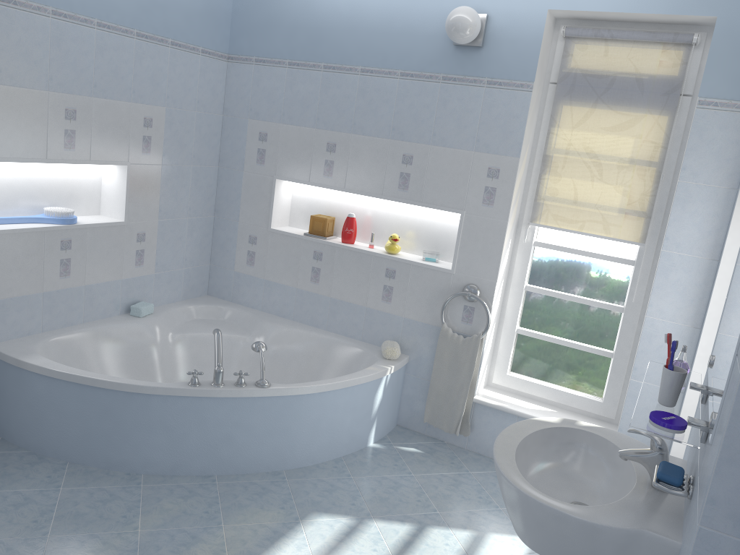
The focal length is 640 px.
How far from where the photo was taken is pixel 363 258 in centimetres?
384

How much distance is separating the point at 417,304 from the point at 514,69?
4.52 feet

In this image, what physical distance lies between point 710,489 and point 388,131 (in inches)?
108

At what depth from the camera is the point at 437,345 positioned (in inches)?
142

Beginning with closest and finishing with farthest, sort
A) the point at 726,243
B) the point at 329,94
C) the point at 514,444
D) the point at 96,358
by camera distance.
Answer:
the point at 514,444 < the point at 726,243 < the point at 96,358 < the point at 329,94

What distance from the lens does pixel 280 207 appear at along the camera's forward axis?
13.6 ft

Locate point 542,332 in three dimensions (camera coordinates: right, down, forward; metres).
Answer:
(0.97, 0.31, 3.60)

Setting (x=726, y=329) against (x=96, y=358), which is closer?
(x=726, y=329)

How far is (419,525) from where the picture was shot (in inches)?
114

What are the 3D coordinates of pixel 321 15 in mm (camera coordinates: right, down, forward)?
(-281, -1533, 3751)

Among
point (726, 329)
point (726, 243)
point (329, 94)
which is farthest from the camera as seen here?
point (329, 94)

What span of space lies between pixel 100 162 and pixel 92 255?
0.51 meters

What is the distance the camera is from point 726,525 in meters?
1.29

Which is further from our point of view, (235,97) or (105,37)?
(235,97)

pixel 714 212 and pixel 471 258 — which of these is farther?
pixel 471 258

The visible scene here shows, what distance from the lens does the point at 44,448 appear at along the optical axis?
302 cm

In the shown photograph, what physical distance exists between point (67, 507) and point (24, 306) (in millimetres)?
1079

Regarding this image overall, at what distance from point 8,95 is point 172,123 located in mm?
1023

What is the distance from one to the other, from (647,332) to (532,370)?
71 centimetres

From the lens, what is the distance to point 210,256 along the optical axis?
14.4 feet

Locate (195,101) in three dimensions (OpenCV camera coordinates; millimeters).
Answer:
(-1071, -1079, 3931)

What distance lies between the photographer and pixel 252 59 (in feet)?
13.2

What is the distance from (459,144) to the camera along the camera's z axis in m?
3.47
